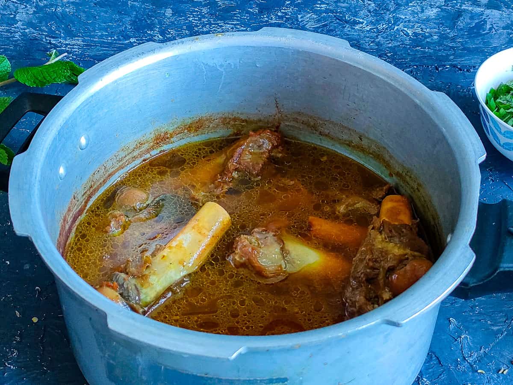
longest extent of the cooked mutton soup near <250, 237> (cm) = 20.0
the cooked mutton soup near <250, 237> depth from viewpoint (cm) = 47.9
dist the cooked mutton soup near <250, 237> to the mint sprig near <49, 74> (cm) = 19.8
